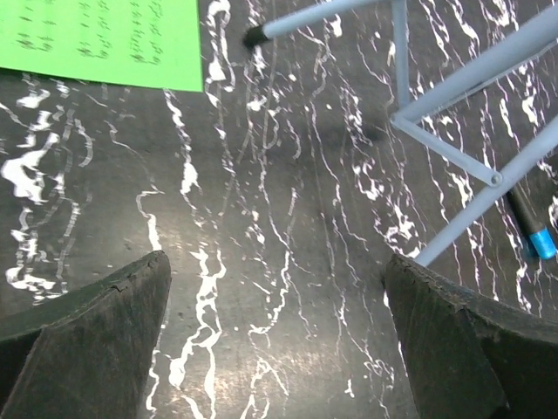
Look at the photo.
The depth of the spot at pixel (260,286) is 338mm.
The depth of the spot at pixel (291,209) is 364mm.
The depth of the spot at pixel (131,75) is 334mm.
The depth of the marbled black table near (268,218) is 354mm.
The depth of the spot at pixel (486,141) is 478mm.
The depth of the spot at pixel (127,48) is 338mm.
